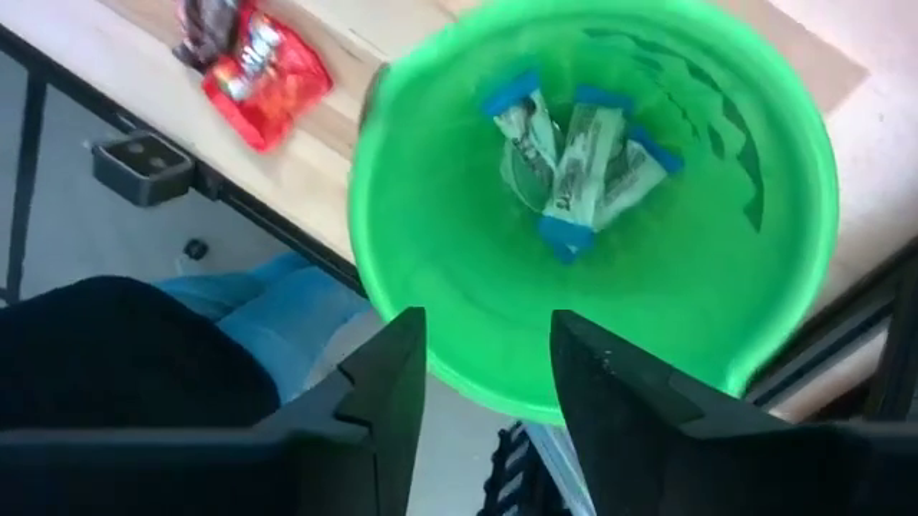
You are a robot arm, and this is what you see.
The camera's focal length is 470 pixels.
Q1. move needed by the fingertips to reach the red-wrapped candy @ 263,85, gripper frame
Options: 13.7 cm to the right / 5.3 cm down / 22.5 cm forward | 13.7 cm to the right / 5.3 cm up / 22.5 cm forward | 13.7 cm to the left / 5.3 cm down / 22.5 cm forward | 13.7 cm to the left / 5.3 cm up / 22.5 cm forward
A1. 13.7 cm to the left / 5.3 cm up / 22.5 cm forward

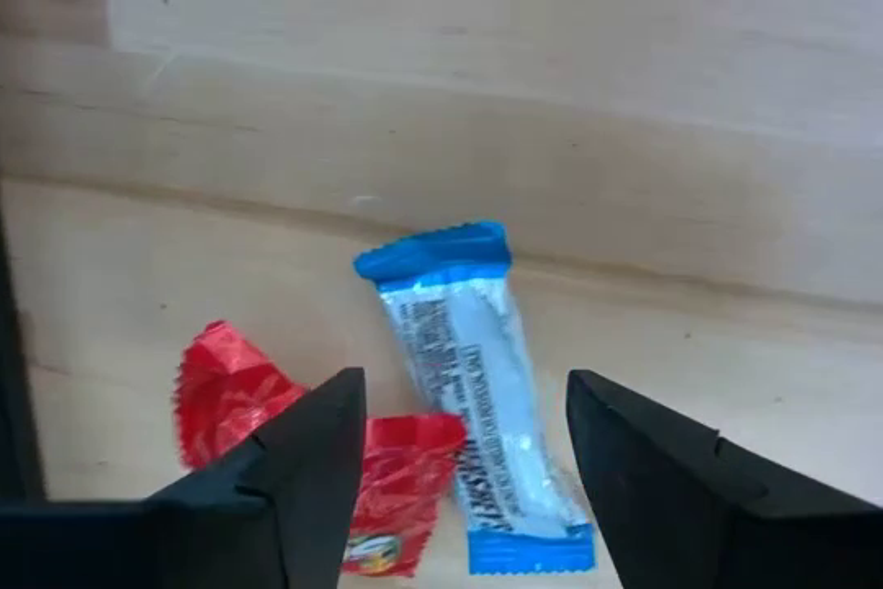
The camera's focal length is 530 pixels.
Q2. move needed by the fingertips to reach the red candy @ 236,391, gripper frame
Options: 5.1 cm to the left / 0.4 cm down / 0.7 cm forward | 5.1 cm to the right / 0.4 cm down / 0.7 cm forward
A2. 5.1 cm to the left / 0.4 cm down / 0.7 cm forward

